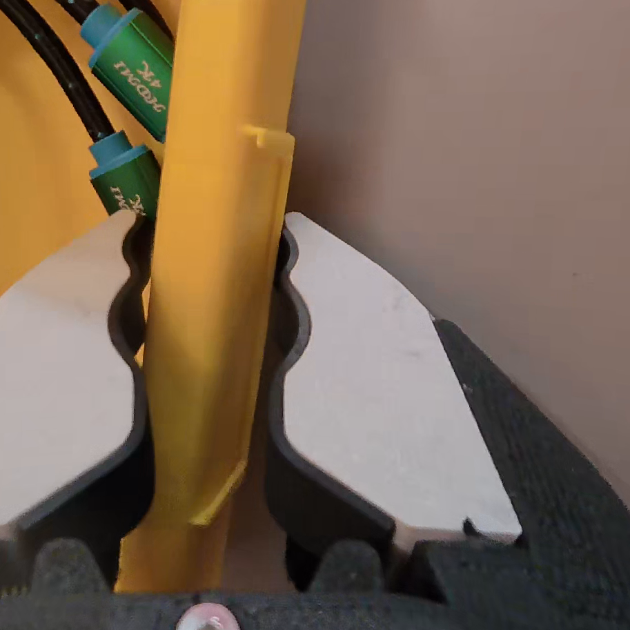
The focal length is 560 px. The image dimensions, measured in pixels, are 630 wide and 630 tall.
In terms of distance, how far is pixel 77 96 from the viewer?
12.2 centimetres

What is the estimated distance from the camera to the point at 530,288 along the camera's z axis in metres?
0.136

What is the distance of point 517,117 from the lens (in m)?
0.129

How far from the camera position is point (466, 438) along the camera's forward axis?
0.265 ft

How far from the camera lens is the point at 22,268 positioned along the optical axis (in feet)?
0.547

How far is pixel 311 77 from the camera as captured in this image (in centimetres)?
13.7

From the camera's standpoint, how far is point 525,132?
12.9cm

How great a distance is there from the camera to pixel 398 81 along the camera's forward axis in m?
0.133

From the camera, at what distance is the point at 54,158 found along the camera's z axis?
15.3cm
